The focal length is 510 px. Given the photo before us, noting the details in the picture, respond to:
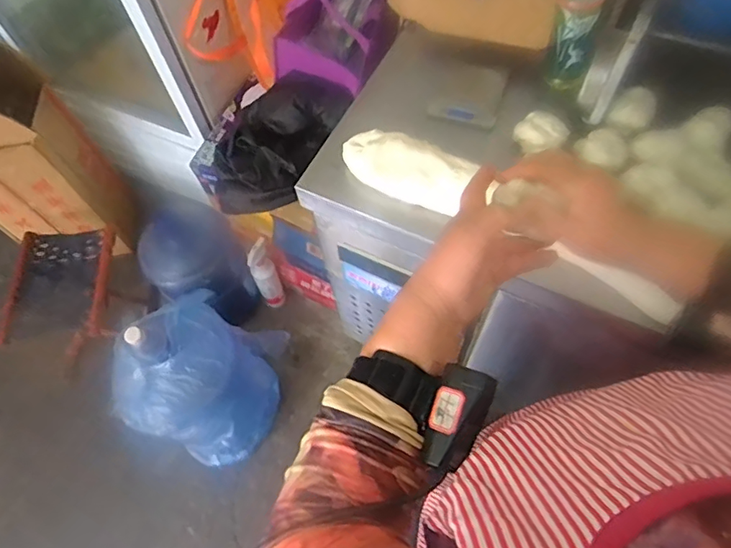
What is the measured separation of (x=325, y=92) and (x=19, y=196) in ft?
3.17

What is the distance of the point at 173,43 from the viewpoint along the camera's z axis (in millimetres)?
1076

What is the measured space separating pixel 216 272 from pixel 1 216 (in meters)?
0.64

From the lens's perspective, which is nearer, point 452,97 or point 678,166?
point 678,166

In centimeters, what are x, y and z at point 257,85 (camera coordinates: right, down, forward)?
(-27.9, -48.7, 132.1)

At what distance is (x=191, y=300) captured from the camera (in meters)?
1.19

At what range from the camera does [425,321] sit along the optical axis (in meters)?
0.37

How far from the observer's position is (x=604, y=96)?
746 mm

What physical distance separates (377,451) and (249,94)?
118.0 cm

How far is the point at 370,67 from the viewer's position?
923mm

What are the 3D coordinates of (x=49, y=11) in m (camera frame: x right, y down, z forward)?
(-0.845, -0.701, 1.370)

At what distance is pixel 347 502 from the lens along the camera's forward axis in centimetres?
32.8

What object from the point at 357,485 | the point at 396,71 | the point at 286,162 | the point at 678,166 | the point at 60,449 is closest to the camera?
the point at 357,485

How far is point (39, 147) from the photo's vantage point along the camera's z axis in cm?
122.5

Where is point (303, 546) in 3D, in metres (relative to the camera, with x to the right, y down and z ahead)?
(-0.037, 0.163, 0.307)

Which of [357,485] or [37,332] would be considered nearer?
[357,485]

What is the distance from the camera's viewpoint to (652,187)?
0.70 m

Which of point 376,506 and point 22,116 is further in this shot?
point 22,116

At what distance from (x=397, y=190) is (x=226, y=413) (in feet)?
2.26

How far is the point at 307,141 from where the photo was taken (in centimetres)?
94.1

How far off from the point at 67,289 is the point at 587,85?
4.109 feet

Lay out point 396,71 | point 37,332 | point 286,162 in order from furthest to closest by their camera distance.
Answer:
point 37,332
point 286,162
point 396,71

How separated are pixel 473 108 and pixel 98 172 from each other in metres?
1.23
